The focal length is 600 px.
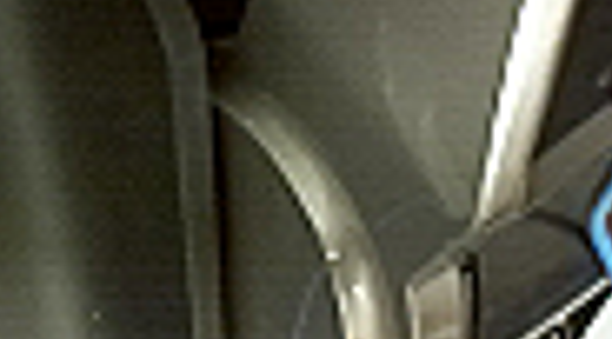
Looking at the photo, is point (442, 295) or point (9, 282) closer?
point (442, 295)

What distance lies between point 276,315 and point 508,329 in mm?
63

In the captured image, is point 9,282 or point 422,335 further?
point 9,282

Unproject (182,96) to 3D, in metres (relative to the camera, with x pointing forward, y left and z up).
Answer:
(0.140, 0.029, 0.017)

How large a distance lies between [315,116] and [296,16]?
0.075ft

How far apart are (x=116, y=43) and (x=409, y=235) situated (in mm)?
82

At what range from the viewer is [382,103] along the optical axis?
4.97 inches

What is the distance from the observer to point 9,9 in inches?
5.68

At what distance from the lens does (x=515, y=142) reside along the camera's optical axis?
11.7 centimetres

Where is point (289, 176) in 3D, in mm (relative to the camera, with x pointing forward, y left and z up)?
(139, 4, -2)

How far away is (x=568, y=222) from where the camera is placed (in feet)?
0.554

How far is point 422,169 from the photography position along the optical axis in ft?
0.408

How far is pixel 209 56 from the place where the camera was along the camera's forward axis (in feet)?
0.523

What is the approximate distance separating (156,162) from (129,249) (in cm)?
3.2

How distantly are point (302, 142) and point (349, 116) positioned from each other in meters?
0.014

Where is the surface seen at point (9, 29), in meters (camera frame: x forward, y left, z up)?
(0.146, 0.077, 0.037)

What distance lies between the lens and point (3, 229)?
0.160 metres

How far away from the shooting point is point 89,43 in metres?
0.145

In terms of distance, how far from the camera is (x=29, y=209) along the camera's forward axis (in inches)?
6.38

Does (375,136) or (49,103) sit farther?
(49,103)

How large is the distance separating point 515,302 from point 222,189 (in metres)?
0.083
